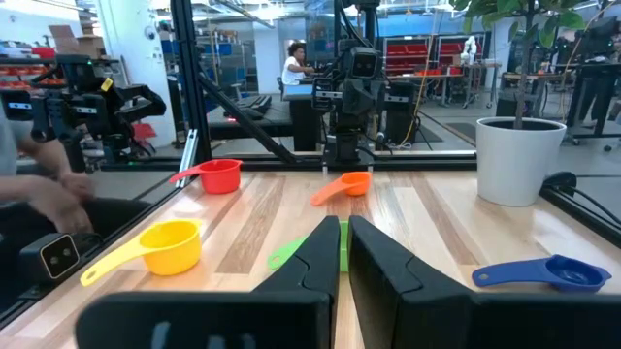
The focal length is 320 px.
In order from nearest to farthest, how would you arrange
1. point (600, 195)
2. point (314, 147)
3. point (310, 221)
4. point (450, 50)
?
point (310, 221), point (314, 147), point (600, 195), point (450, 50)

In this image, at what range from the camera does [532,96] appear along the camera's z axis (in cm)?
470.6

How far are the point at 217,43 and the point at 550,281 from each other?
4.910m

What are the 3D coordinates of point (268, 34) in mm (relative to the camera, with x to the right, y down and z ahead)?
(-676, -2086, 4541)

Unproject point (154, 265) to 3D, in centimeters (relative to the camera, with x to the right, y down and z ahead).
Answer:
(-19.5, 10.7, 38.0)

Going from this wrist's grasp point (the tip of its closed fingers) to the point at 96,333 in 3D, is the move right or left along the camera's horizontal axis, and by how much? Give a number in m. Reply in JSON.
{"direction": "left", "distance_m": 0.035}

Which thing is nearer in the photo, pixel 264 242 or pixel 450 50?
pixel 264 242

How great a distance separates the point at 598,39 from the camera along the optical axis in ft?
13.390

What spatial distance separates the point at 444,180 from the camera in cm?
69.2

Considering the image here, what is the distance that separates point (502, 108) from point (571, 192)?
5097mm

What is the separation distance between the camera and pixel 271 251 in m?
0.443

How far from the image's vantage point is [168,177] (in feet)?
2.467

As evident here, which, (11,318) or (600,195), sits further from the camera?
(600,195)

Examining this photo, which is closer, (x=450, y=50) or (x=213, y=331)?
(x=213, y=331)

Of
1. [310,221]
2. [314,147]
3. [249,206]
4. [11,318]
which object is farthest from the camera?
[314,147]

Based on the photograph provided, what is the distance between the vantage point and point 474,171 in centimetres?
74.8

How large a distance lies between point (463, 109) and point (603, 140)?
191.1 centimetres

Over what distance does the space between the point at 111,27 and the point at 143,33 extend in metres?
0.348

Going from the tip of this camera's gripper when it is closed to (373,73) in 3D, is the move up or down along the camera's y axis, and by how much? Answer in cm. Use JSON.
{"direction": "up", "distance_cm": 21.2}

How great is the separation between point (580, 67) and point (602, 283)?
17.581 feet

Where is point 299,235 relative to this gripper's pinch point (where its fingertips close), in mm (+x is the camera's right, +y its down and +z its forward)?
(-34, 70, 376)

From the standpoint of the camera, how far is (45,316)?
33.4 centimetres

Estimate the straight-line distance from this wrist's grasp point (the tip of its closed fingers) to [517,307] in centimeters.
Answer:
7.6

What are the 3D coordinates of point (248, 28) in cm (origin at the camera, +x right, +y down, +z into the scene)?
(-95.2, -215.7, 450.7)

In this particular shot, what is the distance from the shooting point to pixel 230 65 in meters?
4.562

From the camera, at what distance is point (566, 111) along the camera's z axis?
4.468 m

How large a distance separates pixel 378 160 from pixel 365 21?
0.949 metres
